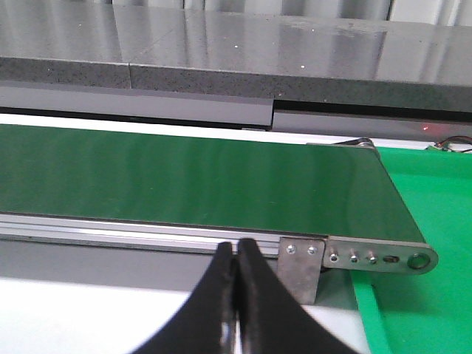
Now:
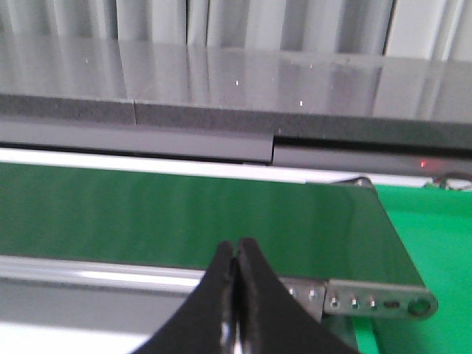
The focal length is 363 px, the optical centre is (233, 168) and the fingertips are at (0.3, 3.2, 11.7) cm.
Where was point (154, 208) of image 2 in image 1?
[152, 169]
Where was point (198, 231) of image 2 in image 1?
[198, 190]
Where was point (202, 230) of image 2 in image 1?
[202, 190]
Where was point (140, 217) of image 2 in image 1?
[139, 178]
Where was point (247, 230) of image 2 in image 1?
[247, 188]
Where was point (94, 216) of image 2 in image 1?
[92, 176]
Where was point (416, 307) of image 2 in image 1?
[416, 262]
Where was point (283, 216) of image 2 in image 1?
[283, 176]
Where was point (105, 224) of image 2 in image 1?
[104, 183]
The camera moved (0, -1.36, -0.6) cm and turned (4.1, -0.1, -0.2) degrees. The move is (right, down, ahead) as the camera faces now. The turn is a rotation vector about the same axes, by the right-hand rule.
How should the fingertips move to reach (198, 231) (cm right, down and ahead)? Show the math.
Same point in image 1: (198, 190)
Lens distortion: small
Without the rotation = (198, 190) rotated by (-4.1, 0.1, 0.2) degrees = (198, 216)
Shift in y = 216 − 231 = -15 px
Pixels from centre = 216 − 168 = 48 px
Depth = (focal length × move down − pixels from centre × move ahead) ÷ shift = (363 × (-1.36) − 48 × (-0.6)) ÷ (-15) = (-493.68 − (-28.8)) ÷ (-15) = -464.88 ÷ (-15) = 31.0 cm
Right of the camera = (x − centre x) × depth ÷ focal length = (198 − 233) × 31.0 ÷ 363 = -3.0 cm
Down from the camera = (y − centre y) × depth ÷ focal length = (231 − 168) × 31.0 ÷ 363 = 5.4 cm
Offset = (right, down, depth) − fingertips = (-3.0, 5.4, 31.0) − (0.3, 3.2, 11.7) = (-3.3, 2.2, 19.3) cm
Between the fingers? no
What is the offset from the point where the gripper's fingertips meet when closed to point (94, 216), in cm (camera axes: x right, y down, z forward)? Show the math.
Same point in image 1: (92, 176)
Lens distortion: small
Without the rotation = (92, 176) rotated by (-4.1, 0.1, 0.2) degrees = (92, 202)
Shift in y = 202 − 216 = -14 px
Pixels from centre = 202 − 168 = 34 px
Depth = (focal length × move down − pixels from centre × move ahead) ÷ shift = (363 × (-1.36) − 34 × (-0.6)) ÷ (-14) = (-493.68 − (-20.4)) ÷ (-14) = -473.28 ÷ (-14) = 33.8 cm
Right of the camera = (x − centre x) × depth ÷ focal length = (94 − 233) × 33.8 ÷ 363 = -12.9 cm
Down from the camera = (y − centre y) × depth ÷ focal length = (216 − 168) × 33.8 ÷ 363 = 4.5 cm
Offset = (right, down, depth) − fingertips = (-12.9, 4.5, 33.8) − (0.3, 3.2, 11.7) = (-13.2, 1.3, 22.1) cm
Between the fingers? no
